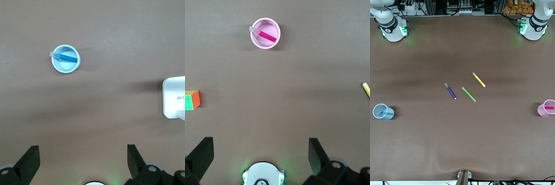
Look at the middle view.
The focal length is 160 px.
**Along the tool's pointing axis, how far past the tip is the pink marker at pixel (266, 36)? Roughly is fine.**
about 38 cm

